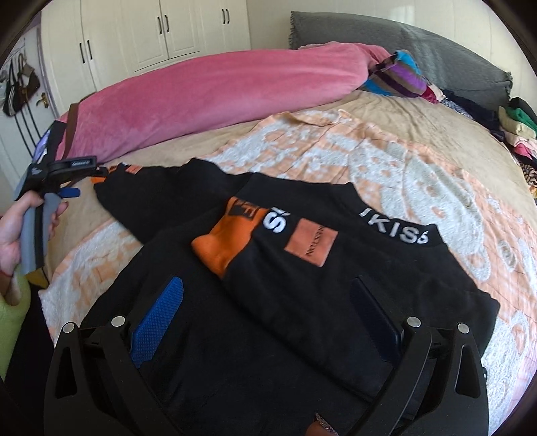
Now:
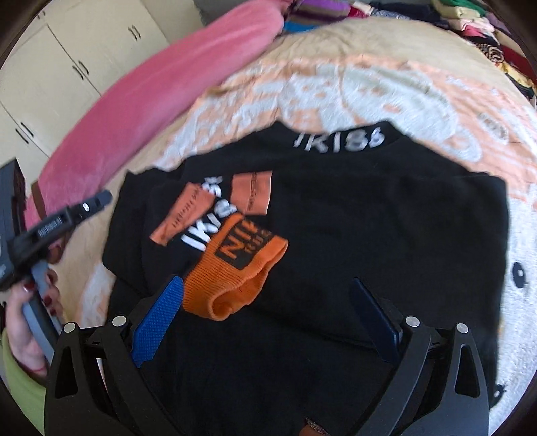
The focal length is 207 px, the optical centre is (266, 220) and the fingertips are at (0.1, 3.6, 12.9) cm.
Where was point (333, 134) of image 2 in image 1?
[394, 220]
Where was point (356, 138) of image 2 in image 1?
[410, 232]
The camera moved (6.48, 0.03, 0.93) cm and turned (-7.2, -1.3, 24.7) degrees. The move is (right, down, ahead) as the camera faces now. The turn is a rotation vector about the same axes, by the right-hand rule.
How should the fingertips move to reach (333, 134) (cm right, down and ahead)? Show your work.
In image 1: (394, 220)
Lens distortion: too large to triangulate
Depth ≈ 18.6 cm
Right of the camera ≈ 6.7 cm
Down from the camera ≈ -8.6 cm
From the fingertips = (right, down, depth) - fingertips = (6.7, -8.6, 18.6) - (0.1, 3.6, 12.9) = (6.6, -12.2, 5.7) cm
Would closing now pinch that exact spot? no
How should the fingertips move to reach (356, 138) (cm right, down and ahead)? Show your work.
In image 1: (410, 232)
Lens distortion: too large to triangulate
Depth ≈ 17.5 cm
Right of the camera ≈ 8.7 cm
Down from the camera ≈ -8.0 cm
From the fingertips = (right, down, depth) - fingertips = (8.7, -8.0, 17.5) - (0.1, 3.6, 12.9) = (8.6, -11.6, 4.6) cm
Would closing now pinch that exact spot? no
